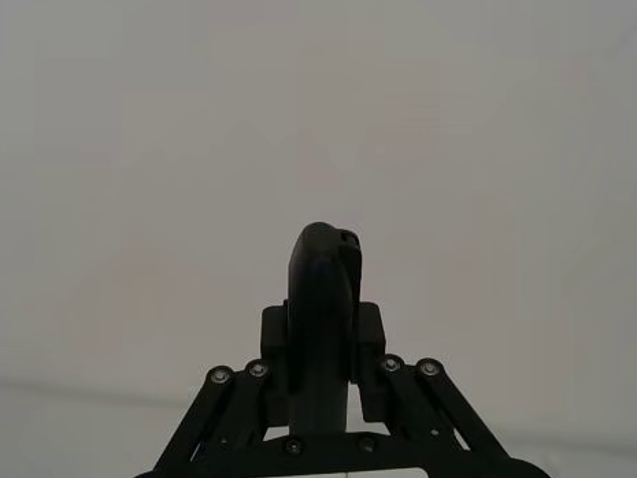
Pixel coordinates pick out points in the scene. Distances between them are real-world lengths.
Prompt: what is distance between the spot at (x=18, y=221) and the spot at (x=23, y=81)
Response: The segment joining the spot at (x=18, y=221) and the spot at (x=23, y=81) has a length of 13.2 cm.

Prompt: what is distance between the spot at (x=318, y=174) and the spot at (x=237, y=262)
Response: The segment joining the spot at (x=318, y=174) and the spot at (x=237, y=262) has a length of 11.1 cm.

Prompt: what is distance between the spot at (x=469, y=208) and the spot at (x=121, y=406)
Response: The segment joining the spot at (x=469, y=208) and the spot at (x=121, y=406) has a length of 40.3 cm.

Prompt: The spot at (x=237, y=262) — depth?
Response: The range from the camera to the spot at (x=237, y=262) is 47.5 cm.

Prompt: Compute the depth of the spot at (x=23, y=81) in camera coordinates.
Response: By my estimate, the spot at (x=23, y=81) is 42.8 cm from the camera.

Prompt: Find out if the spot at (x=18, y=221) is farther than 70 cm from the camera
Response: No.

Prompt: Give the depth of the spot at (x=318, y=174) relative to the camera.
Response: Seen from the camera, the spot at (x=318, y=174) lies at a depth of 43.1 cm.

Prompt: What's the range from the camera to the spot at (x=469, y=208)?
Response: The distance between the camera and the spot at (x=469, y=208) comes out to 42.7 cm.

